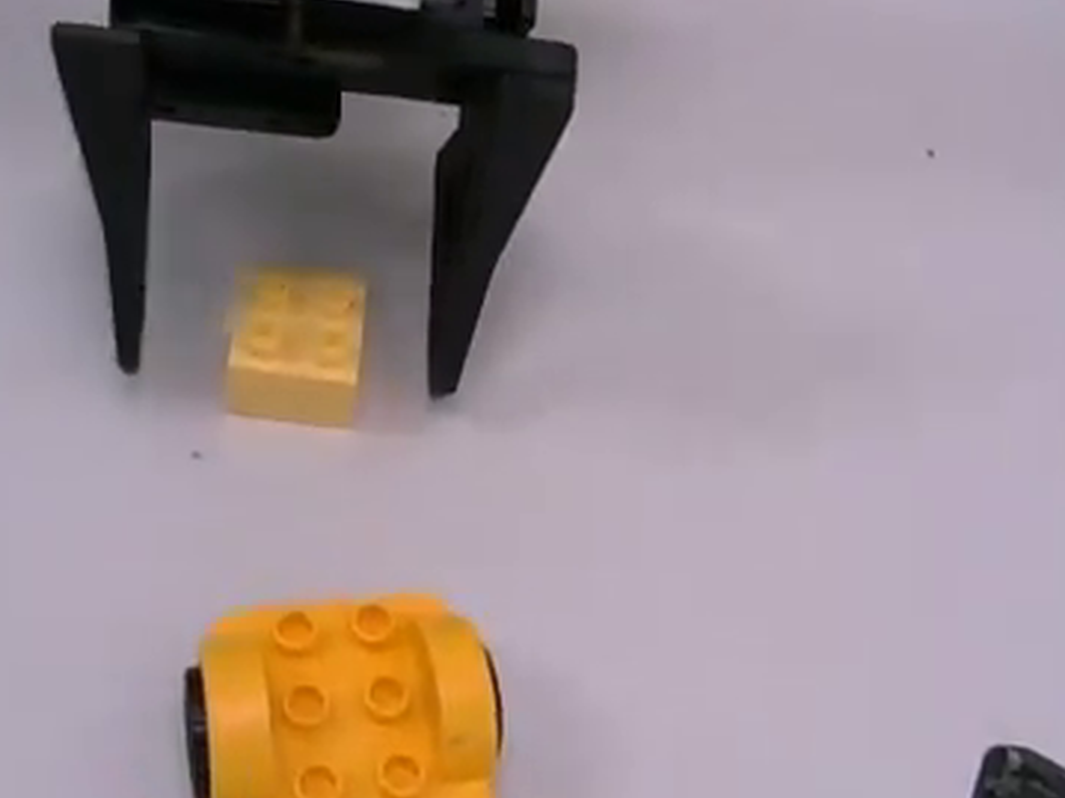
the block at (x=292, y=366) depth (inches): 11.4
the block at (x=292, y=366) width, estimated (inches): 1.3
